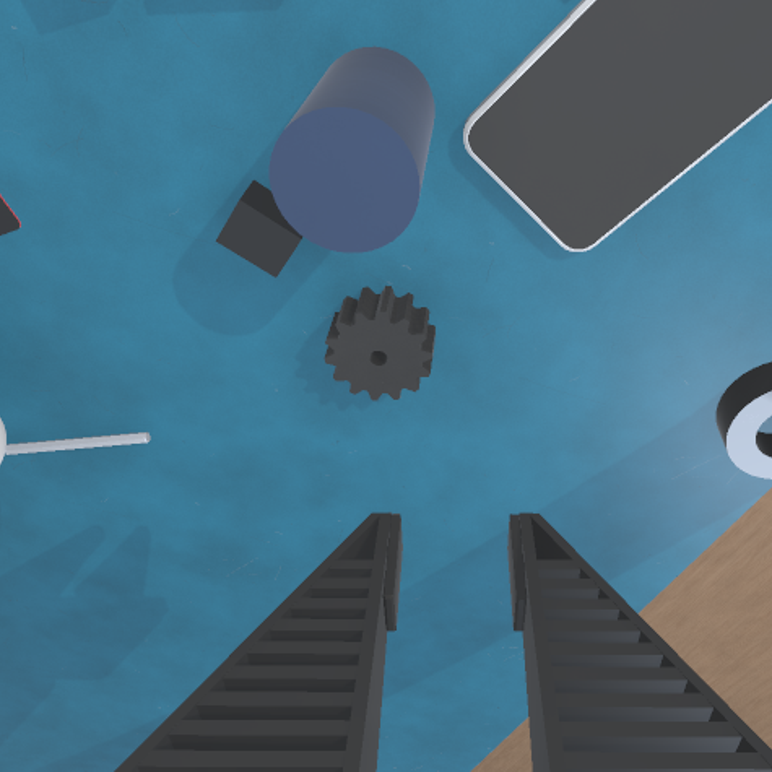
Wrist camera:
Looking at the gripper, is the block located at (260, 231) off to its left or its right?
left
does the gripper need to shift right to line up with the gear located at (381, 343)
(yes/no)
No.
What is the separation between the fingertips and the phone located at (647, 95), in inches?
7.8
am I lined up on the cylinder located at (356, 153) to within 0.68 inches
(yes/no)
No.
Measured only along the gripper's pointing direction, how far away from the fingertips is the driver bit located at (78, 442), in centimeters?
19.9
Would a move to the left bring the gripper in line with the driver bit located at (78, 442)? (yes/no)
Yes.
